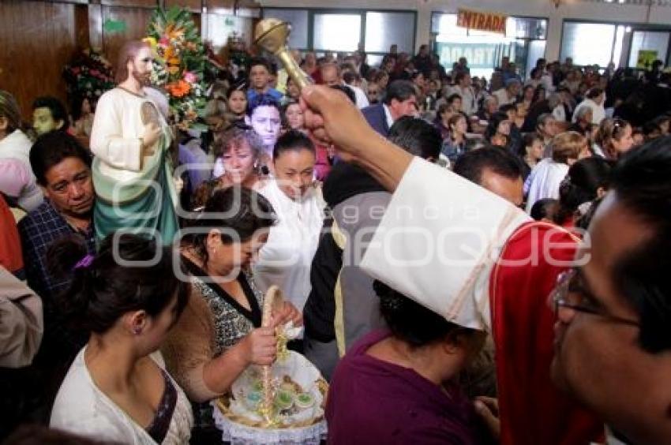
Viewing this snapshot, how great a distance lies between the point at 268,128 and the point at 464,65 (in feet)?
24.7

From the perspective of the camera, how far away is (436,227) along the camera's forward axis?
1.14 metres

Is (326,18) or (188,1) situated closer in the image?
(188,1)

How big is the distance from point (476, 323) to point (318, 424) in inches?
32.7

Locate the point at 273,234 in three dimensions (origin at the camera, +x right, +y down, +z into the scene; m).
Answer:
(-0.29, 0.06, 3.01)

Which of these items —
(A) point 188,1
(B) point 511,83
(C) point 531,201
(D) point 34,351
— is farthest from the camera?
(B) point 511,83

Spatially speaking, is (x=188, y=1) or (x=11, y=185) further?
(x=188, y=1)

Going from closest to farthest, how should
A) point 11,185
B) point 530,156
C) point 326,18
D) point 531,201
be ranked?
point 11,185
point 531,201
point 530,156
point 326,18

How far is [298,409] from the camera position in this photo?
6.11 feet

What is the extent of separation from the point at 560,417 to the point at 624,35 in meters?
15.9

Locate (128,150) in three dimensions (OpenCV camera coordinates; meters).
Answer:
(-1.08, -0.38, 3.31)

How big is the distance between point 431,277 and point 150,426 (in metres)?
0.81

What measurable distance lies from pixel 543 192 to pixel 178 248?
3001 mm

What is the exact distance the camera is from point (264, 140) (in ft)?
14.4

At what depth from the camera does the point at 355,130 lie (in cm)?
115

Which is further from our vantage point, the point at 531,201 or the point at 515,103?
the point at 515,103

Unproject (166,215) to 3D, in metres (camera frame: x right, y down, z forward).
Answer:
(-0.97, -0.04, 3.67)

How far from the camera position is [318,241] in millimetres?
3078

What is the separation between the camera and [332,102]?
3.89 feet

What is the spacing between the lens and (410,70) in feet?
34.4

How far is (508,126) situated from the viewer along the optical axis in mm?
6430

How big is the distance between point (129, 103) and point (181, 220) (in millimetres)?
773

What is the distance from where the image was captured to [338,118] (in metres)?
1.17
